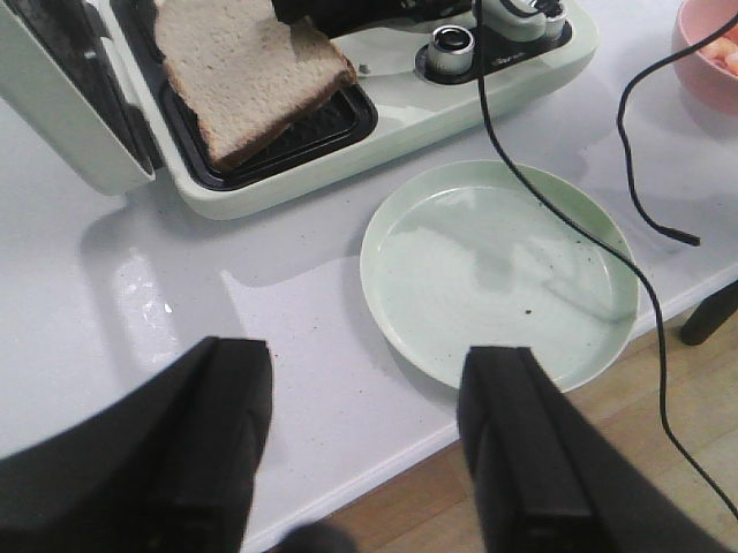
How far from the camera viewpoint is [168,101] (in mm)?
411

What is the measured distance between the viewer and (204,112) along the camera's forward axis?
1.211 ft

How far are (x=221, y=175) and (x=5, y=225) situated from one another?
0.181 meters

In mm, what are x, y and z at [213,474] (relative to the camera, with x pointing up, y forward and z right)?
(-31, 79, -22)

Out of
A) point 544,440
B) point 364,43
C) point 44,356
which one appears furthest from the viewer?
point 364,43

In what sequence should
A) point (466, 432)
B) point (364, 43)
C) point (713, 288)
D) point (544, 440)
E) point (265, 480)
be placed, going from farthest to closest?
1. point (364, 43)
2. point (713, 288)
3. point (265, 480)
4. point (466, 432)
5. point (544, 440)

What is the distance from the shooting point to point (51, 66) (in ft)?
0.810

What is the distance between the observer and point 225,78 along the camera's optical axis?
371 mm

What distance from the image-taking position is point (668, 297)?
390mm

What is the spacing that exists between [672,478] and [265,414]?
1.169 m

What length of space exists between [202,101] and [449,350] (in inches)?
8.97

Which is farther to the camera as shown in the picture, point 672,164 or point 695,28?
point 695,28

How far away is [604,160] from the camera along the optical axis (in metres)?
0.456

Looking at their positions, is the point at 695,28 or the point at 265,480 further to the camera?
the point at 695,28

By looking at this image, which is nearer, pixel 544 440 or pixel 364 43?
pixel 544 440

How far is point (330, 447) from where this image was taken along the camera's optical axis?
1.103 feet

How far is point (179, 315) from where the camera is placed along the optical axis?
1.256 feet

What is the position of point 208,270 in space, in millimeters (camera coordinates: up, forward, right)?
(-14, 401, -115)

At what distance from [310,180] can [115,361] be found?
173 mm

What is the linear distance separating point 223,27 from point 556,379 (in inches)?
12.40

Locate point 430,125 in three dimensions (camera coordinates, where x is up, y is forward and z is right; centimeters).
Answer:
(9.1, 40.9, 4.4)

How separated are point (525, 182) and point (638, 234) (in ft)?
0.297

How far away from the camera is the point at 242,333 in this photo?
377mm
